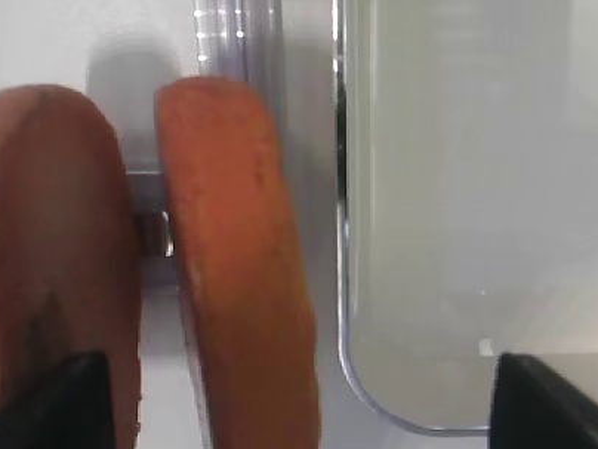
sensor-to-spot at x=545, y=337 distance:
9 inches
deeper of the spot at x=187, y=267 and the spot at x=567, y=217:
the spot at x=567, y=217
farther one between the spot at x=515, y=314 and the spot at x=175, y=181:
the spot at x=515, y=314
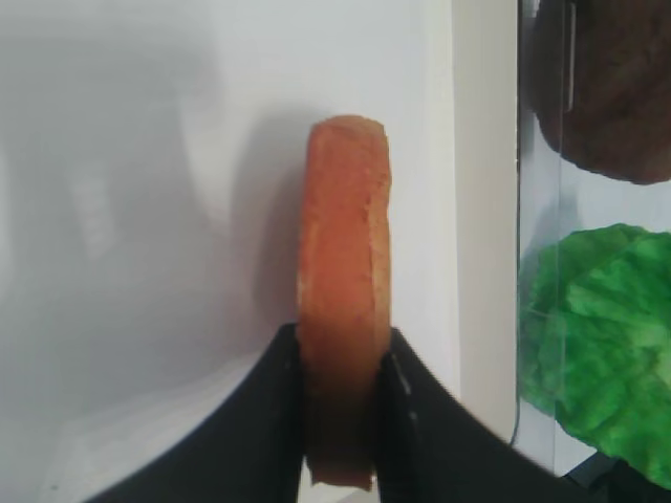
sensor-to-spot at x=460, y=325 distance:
9 inches
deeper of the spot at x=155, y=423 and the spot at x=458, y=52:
the spot at x=458, y=52
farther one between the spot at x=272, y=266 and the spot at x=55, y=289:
the spot at x=272, y=266
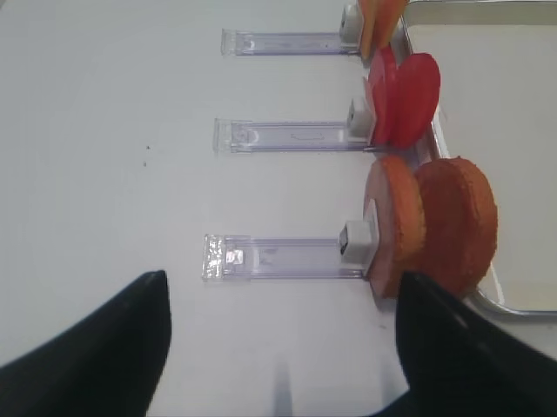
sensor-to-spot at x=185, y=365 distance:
12 inches
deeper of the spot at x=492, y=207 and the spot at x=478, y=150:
the spot at x=478, y=150
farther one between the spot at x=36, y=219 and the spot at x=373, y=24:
the spot at x=373, y=24
